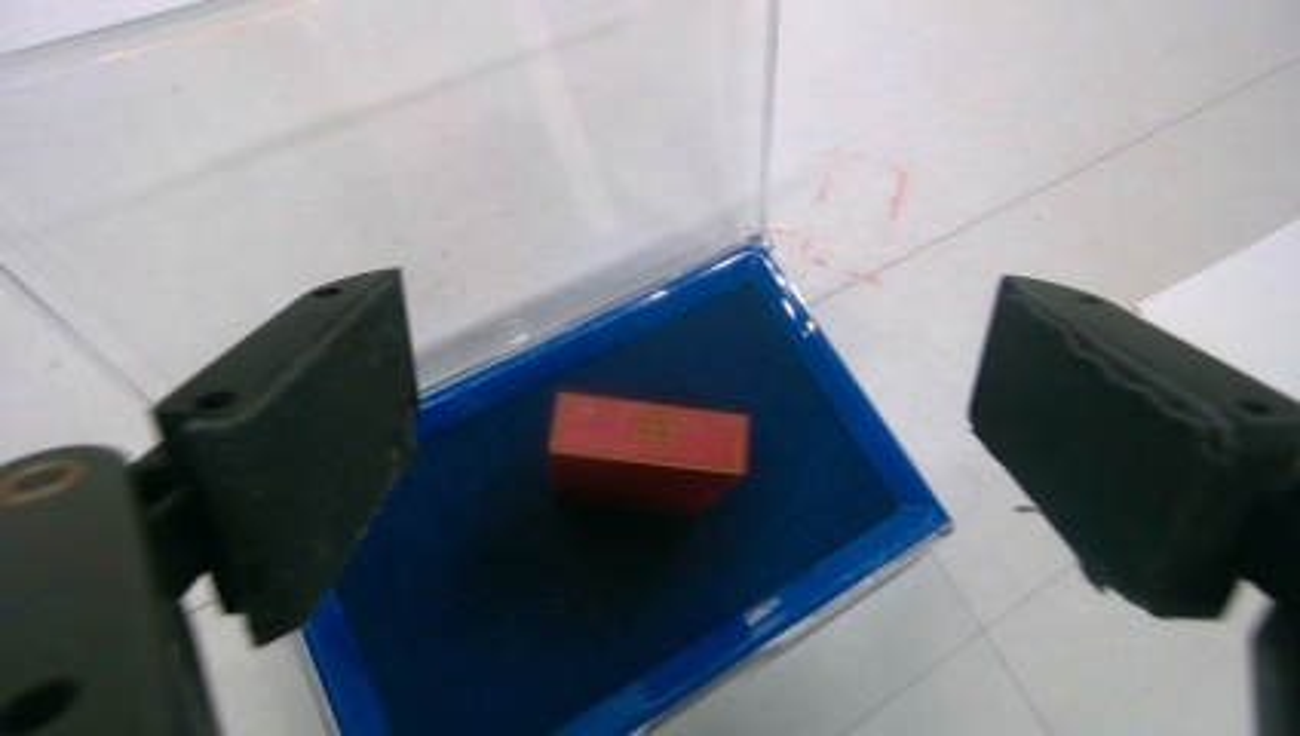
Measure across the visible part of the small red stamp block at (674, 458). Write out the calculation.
True size ≈ 3.5 cm
Edge pixels: (549, 445), (747, 467)
Size in the image = sqrt((747 - 549)^2 + (467 - 445)^2) = 199 px
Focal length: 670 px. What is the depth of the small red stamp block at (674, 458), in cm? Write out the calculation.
Distance from the camera = focal length * true size / size in the image = 670 * 3.5 / 199 = 11.8 cm
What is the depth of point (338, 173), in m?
0.19
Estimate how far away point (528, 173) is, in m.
0.19
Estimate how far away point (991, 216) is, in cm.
20.5
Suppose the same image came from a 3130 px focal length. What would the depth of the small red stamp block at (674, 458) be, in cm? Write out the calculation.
Distance from the camera = focal length * true size / size in the image = 3130 * 3.5 / 199 = 55.1 cm
